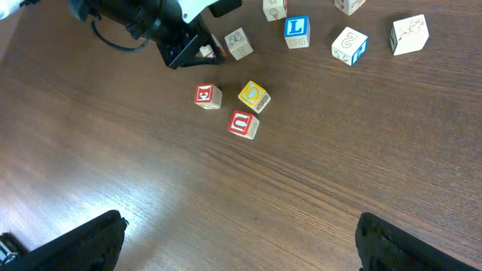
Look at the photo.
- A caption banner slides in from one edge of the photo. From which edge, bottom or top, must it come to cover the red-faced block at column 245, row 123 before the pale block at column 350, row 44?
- Bottom.
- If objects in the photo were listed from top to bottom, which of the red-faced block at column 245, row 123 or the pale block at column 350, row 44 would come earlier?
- The pale block.
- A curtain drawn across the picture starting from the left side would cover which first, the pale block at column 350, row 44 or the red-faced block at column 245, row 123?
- The red-faced block.
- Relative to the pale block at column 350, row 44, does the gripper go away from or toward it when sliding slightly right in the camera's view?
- Toward.
